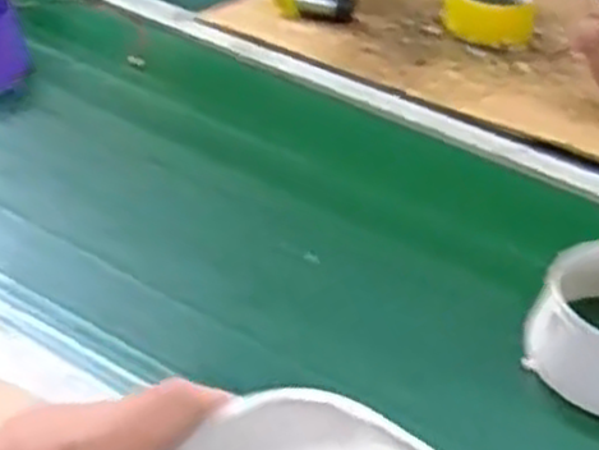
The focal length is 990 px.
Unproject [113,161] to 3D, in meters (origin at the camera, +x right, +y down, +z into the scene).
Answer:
(-0.141, -0.047, 0.809)

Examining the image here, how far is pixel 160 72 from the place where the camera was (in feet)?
3.050

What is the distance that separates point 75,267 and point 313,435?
0.430 m

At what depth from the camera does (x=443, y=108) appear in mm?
916

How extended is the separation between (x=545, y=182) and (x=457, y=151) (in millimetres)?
82

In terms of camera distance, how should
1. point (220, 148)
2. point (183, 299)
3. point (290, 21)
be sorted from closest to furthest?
point (183, 299) < point (220, 148) < point (290, 21)

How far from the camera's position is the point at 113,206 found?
2.523 ft

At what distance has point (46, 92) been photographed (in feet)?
2.855

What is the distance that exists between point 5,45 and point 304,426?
65.6cm

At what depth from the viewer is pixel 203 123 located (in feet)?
2.818

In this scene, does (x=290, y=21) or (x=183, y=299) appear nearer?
(x=183, y=299)

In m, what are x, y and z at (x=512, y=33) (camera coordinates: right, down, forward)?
(0.223, -0.199, 1.038)

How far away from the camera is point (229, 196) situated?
774 millimetres

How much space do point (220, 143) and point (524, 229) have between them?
258 millimetres

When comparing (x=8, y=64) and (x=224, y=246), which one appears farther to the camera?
(x=8, y=64)

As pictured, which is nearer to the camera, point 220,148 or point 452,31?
point 220,148

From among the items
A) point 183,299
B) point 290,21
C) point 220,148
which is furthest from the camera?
point 290,21

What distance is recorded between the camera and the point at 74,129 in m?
0.839

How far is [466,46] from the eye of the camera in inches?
40.16

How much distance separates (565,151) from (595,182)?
0.145ft

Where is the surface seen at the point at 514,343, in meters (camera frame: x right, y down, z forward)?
(0.139, 0.076, 0.632)

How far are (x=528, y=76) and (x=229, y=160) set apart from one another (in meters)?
0.337

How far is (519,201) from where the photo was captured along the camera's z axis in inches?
30.85
